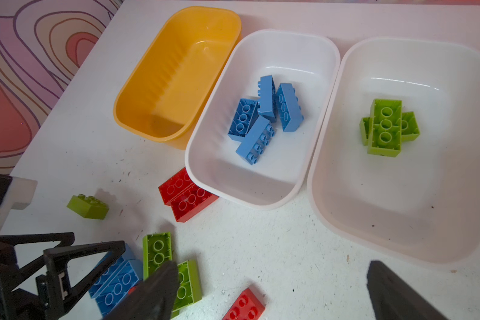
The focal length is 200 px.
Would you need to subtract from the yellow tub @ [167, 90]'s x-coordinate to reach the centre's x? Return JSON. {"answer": "no"}
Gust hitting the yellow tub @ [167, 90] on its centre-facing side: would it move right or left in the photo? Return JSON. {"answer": "left"}
